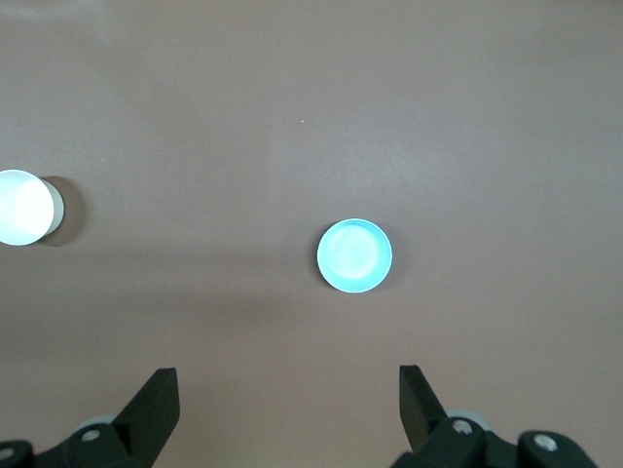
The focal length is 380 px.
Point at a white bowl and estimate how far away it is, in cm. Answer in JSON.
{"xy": [24, 206], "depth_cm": 61.5}
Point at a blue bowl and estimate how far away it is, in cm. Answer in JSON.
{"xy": [354, 255], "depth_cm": 64.3}
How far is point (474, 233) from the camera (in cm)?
64.9
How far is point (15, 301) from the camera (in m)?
0.659
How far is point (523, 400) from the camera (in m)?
0.671
